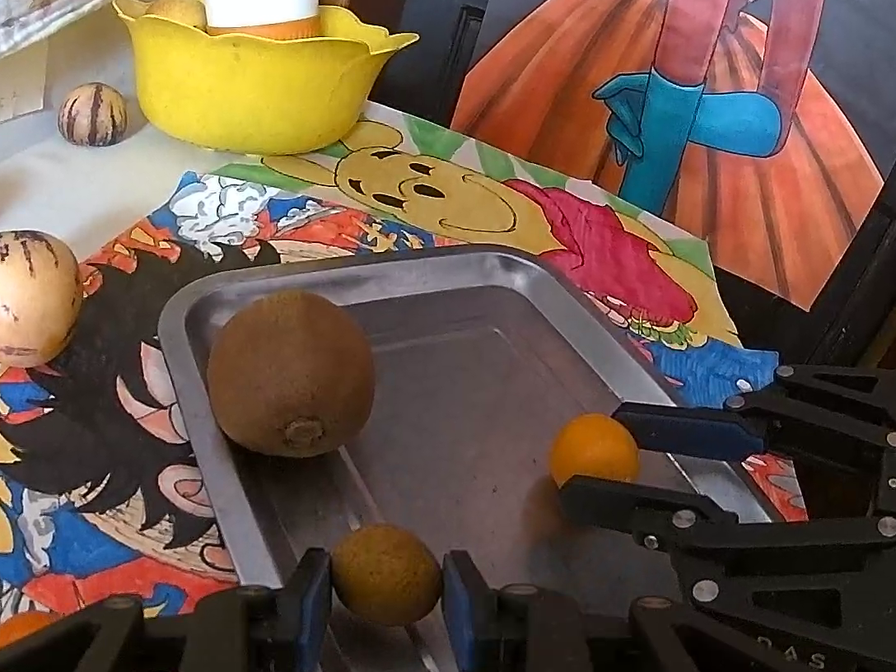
### Sweeping your eyes left to right across the picture, which one do you see second, the yellow fruit at pixel column 594, row 445 or the kiwi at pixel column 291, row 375? Return JSON.
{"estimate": "the yellow fruit"}

### Imagine showing someone this image flipped left-to-right; which object would they see farther right, the kiwi or the yellow fruit at pixel column 594, row 445? Return JSON.
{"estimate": "the kiwi"}

### Which of the striped nut at pixel column 95, row 118 or the yellow fruit at pixel column 594, row 445 could a straight wire from the camera reach only using the longer length? Return JSON.
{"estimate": "the striped nut"}

### If this photo were flipped upside down, would the striped nut at pixel column 95, row 118 appear above the kiwi? Return JSON.
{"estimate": "no"}

